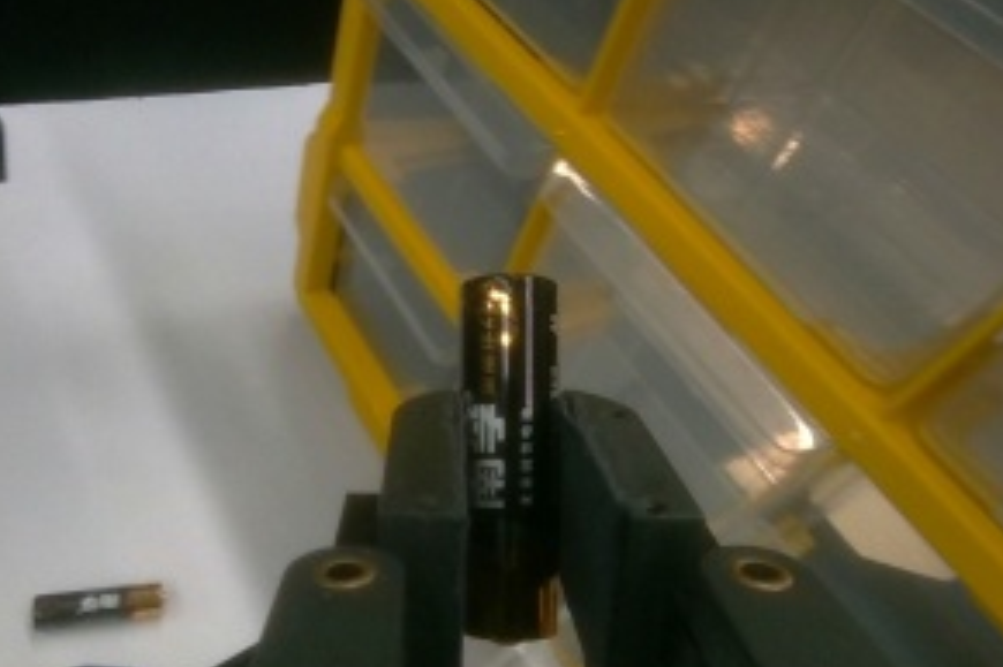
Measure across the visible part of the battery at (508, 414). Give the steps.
Real span ≈ 4.8 cm
Endpoints: (508, 274), (508, 641)
Span in the image = 641 - 274 = 367 px
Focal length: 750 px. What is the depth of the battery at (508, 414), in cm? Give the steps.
Distance = focal length · real span / span in the image = 750 · 4.8 / 367 = 9.8 cm
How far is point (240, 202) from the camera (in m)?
0.480
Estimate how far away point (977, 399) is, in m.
0.161
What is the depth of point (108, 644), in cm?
30.3
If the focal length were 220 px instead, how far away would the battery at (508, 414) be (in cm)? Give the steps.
Distance = focal length · real span / span in the image = 220 · 4.8 / 367 = 2.9 cm
